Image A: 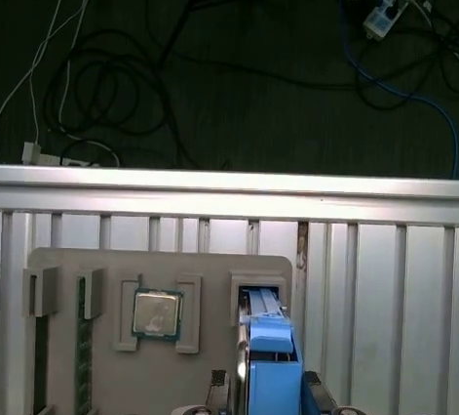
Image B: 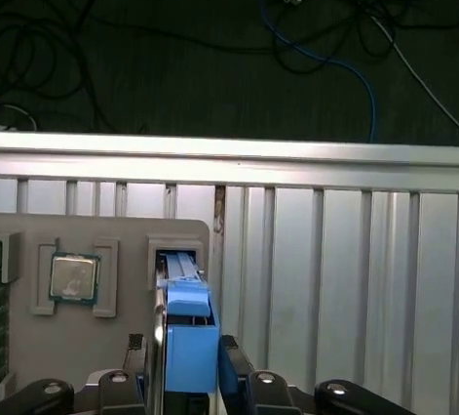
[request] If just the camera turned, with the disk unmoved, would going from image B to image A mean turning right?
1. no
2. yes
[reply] 1
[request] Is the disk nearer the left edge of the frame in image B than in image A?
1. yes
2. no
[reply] 1
